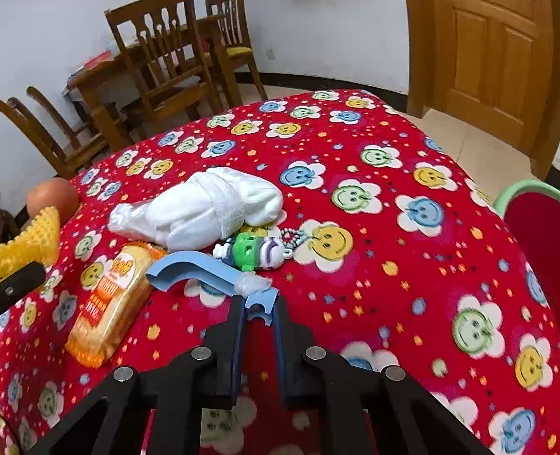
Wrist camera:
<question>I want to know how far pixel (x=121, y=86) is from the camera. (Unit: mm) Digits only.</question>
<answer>1574</answer>
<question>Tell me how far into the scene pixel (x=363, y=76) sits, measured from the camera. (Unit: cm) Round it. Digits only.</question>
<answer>139</answer>
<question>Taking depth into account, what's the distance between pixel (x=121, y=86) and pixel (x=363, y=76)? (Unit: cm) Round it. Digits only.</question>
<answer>184</answer>
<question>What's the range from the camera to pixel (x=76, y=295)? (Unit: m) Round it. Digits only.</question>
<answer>0.16</answer>
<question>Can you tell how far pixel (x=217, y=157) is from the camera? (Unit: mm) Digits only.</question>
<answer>247</answer>
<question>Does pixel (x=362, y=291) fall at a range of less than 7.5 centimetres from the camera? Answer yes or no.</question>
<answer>No.</answer>
